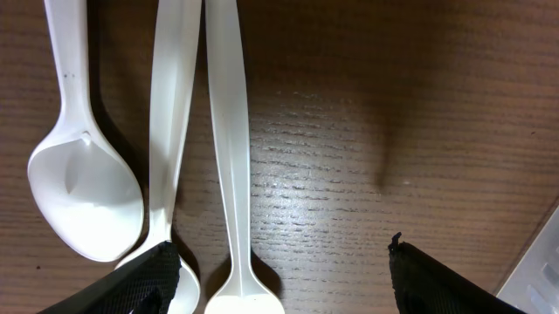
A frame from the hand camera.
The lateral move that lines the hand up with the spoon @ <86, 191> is 6.6 cm to the left.
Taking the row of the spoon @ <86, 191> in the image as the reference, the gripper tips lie below it.
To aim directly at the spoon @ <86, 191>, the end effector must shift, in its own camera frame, up.
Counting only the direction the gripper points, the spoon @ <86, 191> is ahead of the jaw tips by 1.0 cm.
